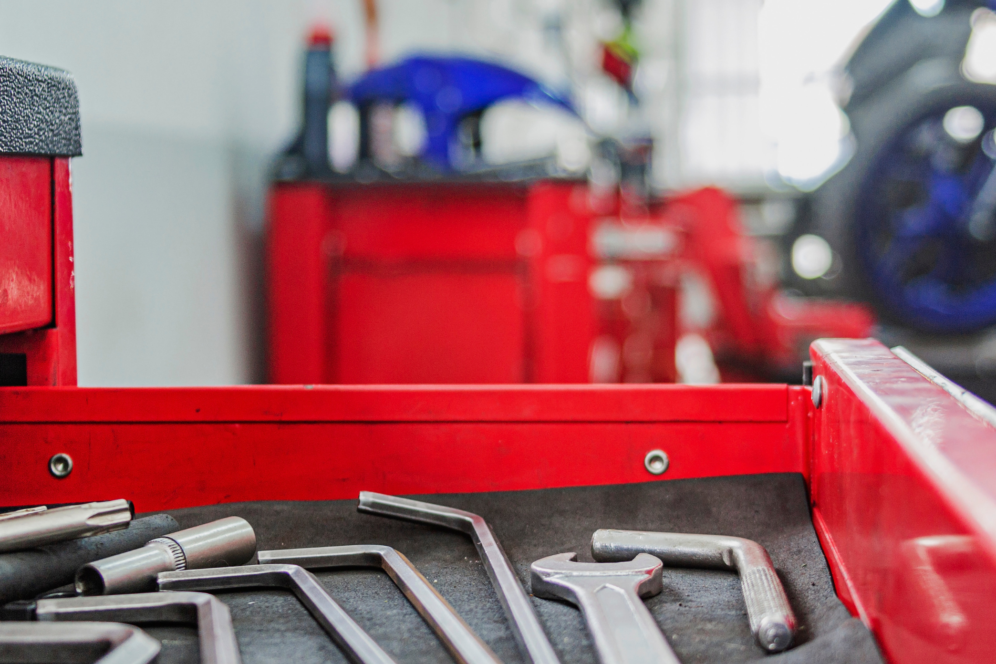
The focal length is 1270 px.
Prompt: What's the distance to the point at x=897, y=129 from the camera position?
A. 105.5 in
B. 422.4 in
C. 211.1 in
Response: A.

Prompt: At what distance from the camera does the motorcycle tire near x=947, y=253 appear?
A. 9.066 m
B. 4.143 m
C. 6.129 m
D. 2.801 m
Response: D.

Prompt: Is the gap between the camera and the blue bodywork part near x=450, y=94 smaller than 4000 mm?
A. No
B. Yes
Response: B.

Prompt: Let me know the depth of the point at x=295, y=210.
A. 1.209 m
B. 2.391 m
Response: B.

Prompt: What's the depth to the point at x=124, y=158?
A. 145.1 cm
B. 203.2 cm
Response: B.

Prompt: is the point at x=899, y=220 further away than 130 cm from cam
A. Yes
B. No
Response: A.

